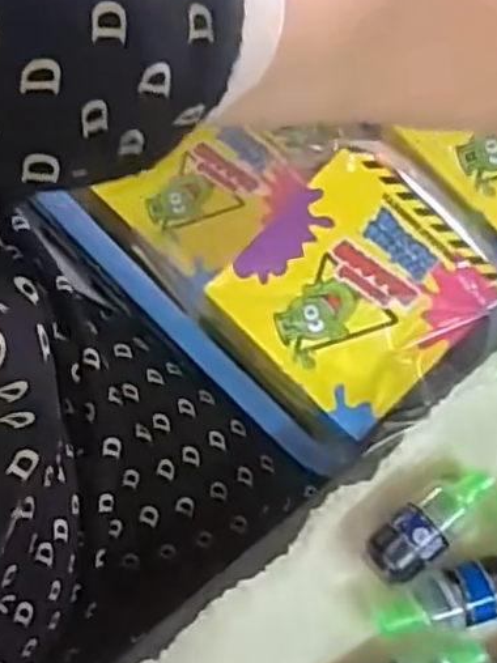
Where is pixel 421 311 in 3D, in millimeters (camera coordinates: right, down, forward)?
(101, -12, 479)

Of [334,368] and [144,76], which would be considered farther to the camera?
[334,368]

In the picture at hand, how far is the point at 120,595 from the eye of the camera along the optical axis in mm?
498

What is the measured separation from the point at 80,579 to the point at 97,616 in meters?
0.028

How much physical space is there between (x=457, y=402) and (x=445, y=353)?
2.9cm

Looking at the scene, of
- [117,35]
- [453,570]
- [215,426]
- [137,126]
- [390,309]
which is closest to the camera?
[117,35]

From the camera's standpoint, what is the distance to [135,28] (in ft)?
0.721

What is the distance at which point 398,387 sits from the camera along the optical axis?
1.567 feet

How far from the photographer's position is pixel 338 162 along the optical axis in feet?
1.610

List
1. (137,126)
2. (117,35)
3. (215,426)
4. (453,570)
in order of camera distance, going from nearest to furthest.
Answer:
(117,35) < (137,126) < (453,570) < (215,426)

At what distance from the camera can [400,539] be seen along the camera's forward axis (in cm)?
41.9

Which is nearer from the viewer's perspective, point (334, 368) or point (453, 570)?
point (453, 570)

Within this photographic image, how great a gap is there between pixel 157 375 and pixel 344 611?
7.65 inches

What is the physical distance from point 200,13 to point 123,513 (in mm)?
335

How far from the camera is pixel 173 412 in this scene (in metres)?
0.526

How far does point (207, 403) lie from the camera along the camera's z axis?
0.545 m

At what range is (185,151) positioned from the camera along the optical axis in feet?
1.958

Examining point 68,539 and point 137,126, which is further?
point 68,539

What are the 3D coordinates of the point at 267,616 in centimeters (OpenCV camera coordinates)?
(1.0, 15.3, 43.2)

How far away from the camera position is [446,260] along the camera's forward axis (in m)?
0.482

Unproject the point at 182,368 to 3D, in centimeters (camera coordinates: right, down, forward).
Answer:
(-4.7, 2.6, 56.0)

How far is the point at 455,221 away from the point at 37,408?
1.041ft

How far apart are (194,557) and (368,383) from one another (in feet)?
0.520
